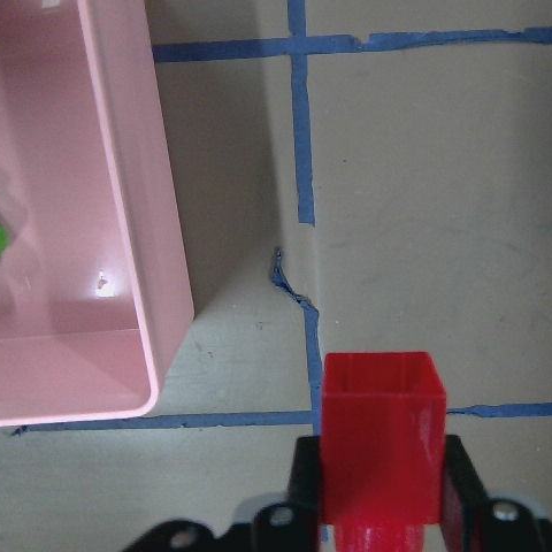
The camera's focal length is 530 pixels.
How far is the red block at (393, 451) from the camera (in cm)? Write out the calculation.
Real span ≈ 3.0 cm
Endpoints: (321, 451), (443, 451)
Apparent span = 443 − 321 = 122 px
Distance = focal length × real span ÷ apparent span = 530 × 3.0 ÷ 122 = 13.0 cm
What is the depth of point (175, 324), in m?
0.300
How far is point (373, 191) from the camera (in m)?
0.332
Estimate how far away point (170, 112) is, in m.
0.321
